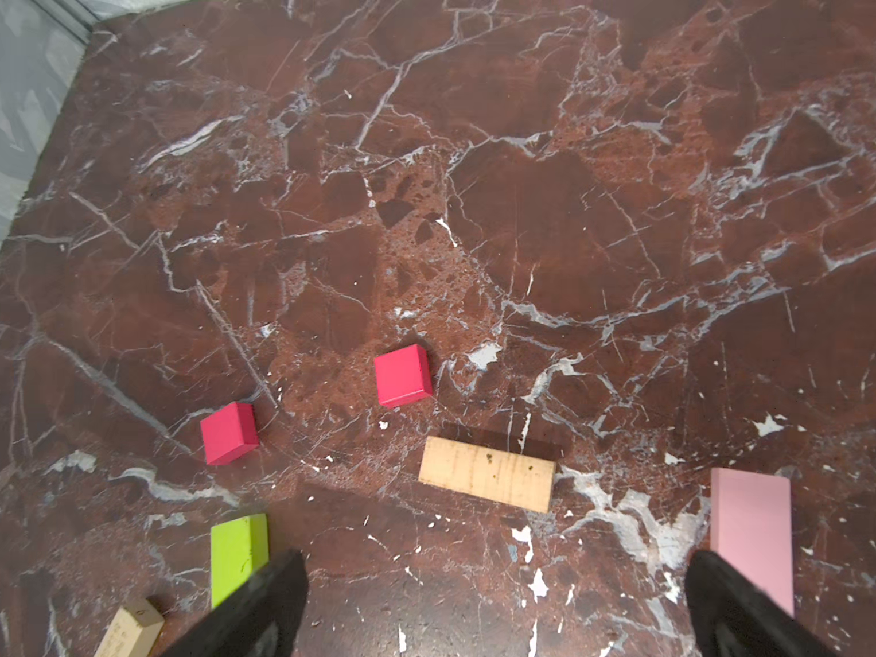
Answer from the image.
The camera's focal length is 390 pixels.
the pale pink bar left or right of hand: Right.
